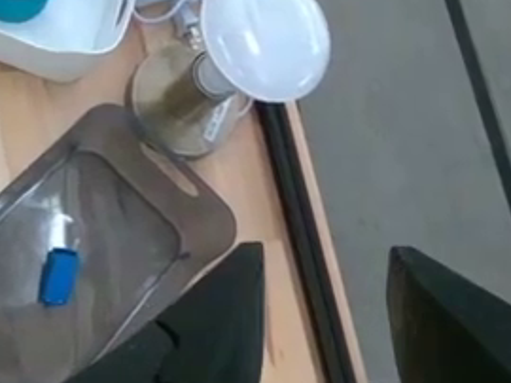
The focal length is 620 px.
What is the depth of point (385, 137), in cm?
188.4
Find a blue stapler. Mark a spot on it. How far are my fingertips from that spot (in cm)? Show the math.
Where the fingertips would meet: pixel (330, 268), depth ≈ 10.9 cm
Blue stapler: pixel (57, 277), depth ≈ 43.5 cm
Forward = object depth - fingertip depth = 43.5 - 10.9 = 32.6 cm
Right of the fingertips ≈ -16.2 cm
Down from the fingertips ≈ 6.2 cm
Straight-line distance = √(forward² + right² + down²) = √(32.6² + (-16.2)² + 6.2²) = 36.9 cm
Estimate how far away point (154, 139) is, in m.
0.466
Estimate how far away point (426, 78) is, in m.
2.045
